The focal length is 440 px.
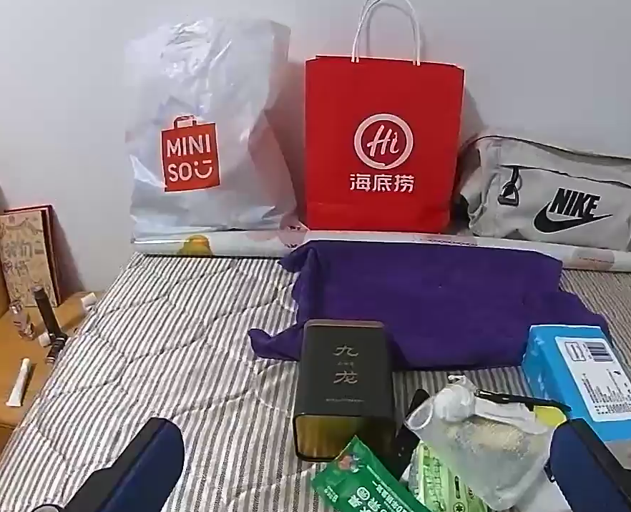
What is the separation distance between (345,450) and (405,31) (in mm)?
631

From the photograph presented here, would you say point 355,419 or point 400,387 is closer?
point 355,419

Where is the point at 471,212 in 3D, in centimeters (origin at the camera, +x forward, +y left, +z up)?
(69.5, -25.7, 7.6)

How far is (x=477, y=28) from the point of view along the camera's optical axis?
63.6 cm

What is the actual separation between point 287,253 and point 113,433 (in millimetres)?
348

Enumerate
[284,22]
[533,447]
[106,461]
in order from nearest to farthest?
[533,447], [106,461], [284,22]

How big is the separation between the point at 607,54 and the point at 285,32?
0.58 metres

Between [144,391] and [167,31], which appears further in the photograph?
[167,31]

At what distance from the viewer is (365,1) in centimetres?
62.8

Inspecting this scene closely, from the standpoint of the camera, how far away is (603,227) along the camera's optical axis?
23.87 inches

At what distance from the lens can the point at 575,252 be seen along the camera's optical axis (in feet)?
1.98

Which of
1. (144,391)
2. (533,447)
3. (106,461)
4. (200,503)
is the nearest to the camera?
(533,447)

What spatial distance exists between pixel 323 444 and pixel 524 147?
0.54 meters

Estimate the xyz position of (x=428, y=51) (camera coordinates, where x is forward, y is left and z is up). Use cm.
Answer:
(66.3, -17.9, 34.7)

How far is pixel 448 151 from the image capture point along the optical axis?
2.054 feet

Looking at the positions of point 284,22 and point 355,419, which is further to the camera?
point 284,22

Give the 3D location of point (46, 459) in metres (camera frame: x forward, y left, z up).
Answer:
(0.328, 0.264, -0.182)

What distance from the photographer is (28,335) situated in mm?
732

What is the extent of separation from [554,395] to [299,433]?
0.753 ft

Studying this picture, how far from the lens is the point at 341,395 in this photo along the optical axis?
0.33 metres

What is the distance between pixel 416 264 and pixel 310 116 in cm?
25.9

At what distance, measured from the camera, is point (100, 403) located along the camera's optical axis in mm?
396

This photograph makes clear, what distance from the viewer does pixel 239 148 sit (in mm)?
580
